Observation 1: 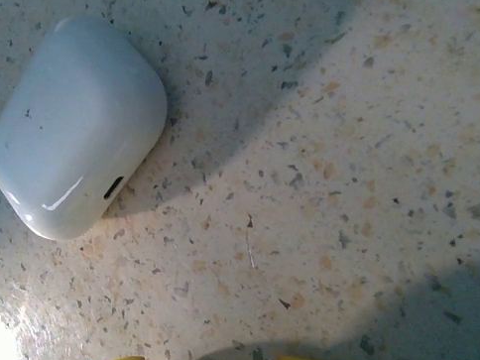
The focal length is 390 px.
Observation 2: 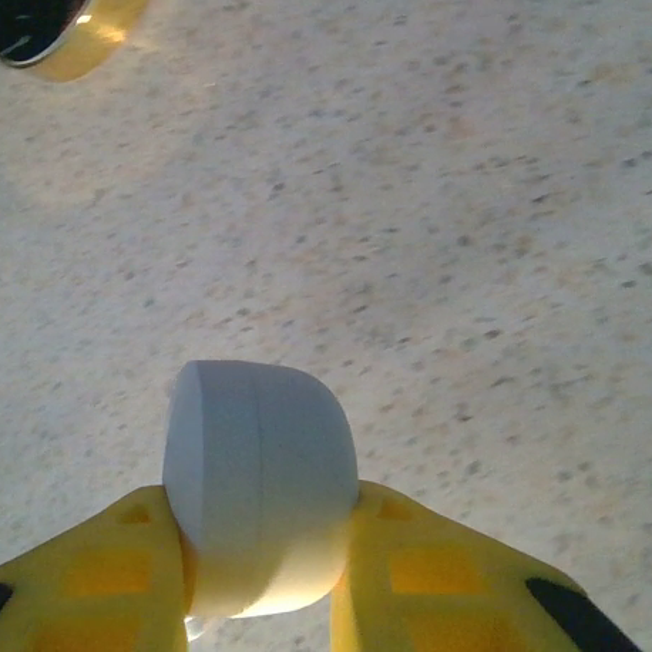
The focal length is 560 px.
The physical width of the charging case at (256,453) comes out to 29 millimeters.
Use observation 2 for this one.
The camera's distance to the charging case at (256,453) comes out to 79 millimeters.
